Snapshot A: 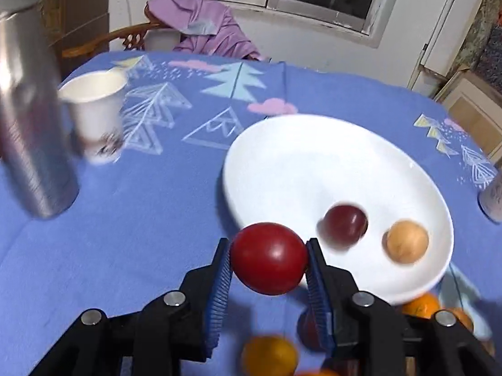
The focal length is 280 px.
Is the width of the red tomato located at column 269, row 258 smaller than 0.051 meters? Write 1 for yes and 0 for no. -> 1
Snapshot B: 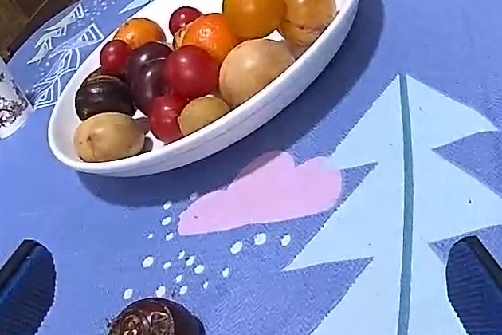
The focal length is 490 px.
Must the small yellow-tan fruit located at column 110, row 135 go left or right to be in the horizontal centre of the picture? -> Right.
